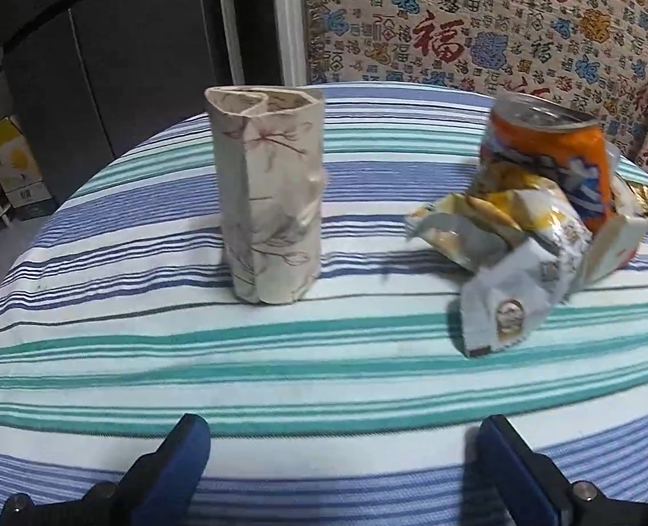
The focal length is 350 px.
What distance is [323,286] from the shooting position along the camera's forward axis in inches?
6.01

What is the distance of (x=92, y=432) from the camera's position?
10.4 centimetres

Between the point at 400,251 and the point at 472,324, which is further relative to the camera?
the point at 400,251

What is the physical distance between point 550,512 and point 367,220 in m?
0.16

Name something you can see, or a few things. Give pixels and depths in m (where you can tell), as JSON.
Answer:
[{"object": "round striped table", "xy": [347, 379], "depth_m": 0.120}, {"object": "dark fridge", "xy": [119, 37]}, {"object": "orange can", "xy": [547, 151], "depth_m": 0.119}, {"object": "patterned cloth", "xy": [490, 37], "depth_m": 0.606}, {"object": "crumpled paper cup", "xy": [267, 191], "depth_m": 0.109}]

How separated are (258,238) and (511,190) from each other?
100 millimetres

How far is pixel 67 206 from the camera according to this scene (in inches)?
9.25

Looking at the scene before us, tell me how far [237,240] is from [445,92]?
36.6 cm

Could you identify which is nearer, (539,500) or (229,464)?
(539,500)

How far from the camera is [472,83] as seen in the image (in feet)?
2.30

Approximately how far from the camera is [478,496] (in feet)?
0.28

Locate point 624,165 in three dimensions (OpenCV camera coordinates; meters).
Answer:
(0.334, -0.129, 0.276)

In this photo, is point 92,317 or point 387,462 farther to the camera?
point 92,317

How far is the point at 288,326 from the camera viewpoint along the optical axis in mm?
138

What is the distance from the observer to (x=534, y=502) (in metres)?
0.06

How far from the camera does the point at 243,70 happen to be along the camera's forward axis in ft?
2.32

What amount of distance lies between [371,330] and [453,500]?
0.07 meters

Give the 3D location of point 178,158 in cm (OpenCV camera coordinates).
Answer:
(-11.9, -8.9, 26.3)
